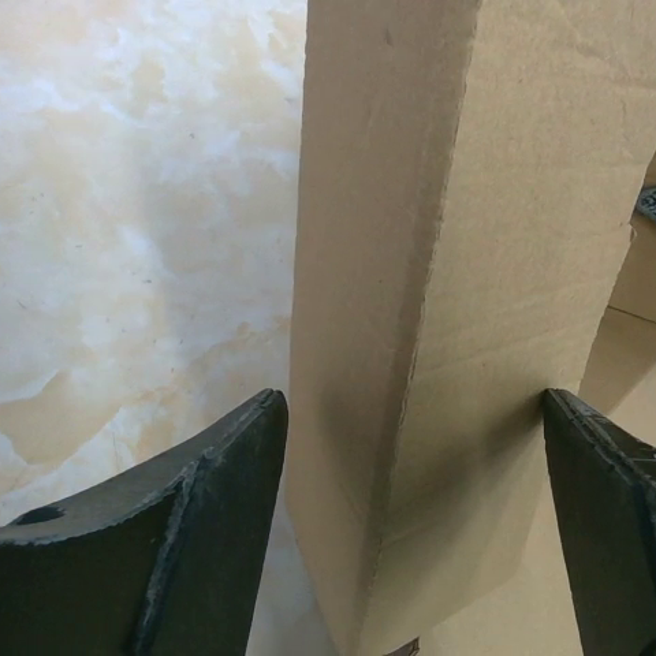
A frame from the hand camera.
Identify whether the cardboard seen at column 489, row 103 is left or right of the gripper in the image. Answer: Should be right.
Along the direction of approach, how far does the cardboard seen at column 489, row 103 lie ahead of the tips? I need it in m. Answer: About 0.008 m, forward only.
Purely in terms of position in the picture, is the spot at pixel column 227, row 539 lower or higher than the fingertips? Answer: The spot at pixel column 227, row 539 is lower in the picture.
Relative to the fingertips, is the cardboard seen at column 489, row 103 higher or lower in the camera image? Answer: In the camera image, the cardboard seen at column 489, row 103 appears higher than the fingertips.
